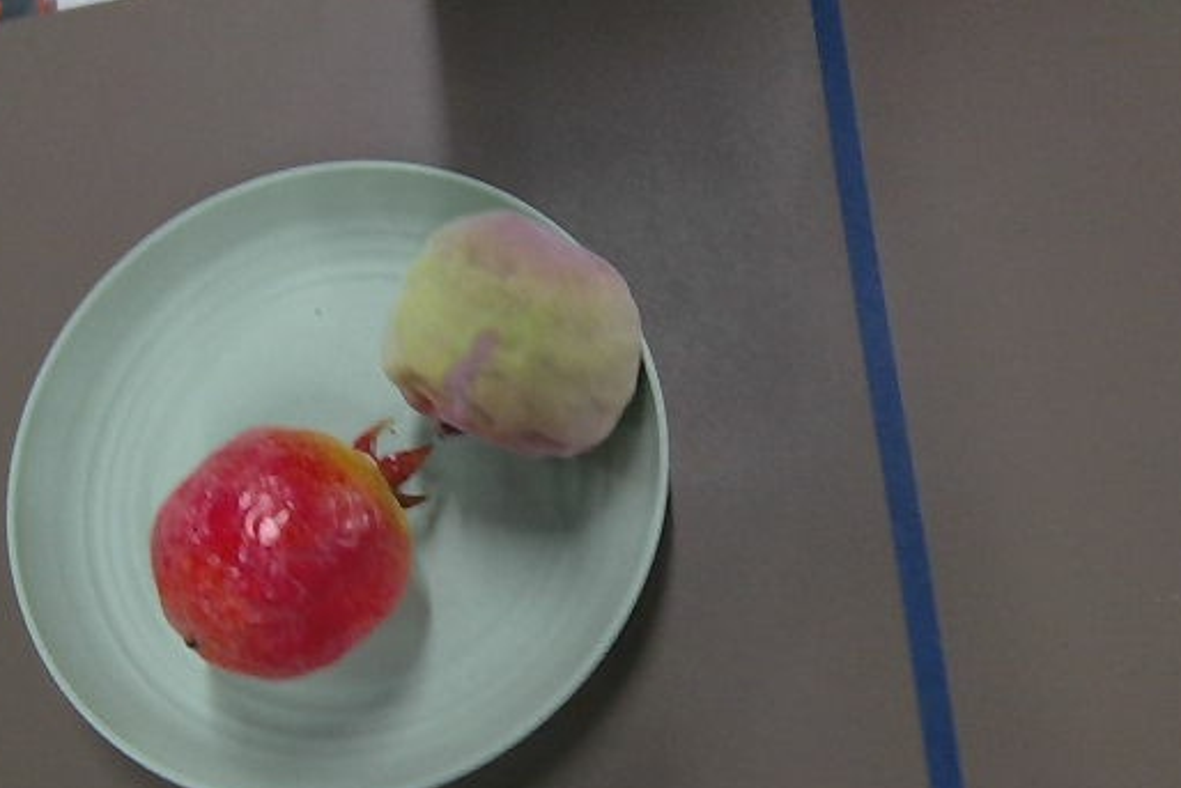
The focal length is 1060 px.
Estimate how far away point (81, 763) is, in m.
0.377
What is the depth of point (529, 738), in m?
0.357
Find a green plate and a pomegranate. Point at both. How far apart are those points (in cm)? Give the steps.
Green plate: pixel (244, 315), depth ≈ 40.3 cm
Pomegranate: pixel (279, 550), depth ≈ 31.1 cm
Gap in the image plane ≈ 9.2 cm
Depth gap = 40.3 − 31.1 = 9.2 cm
Straight-line distance = √(gap in the image plane² + depth gap²) = √(9.2² + 9.2²) = 13.0 cm
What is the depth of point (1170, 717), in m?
0.330
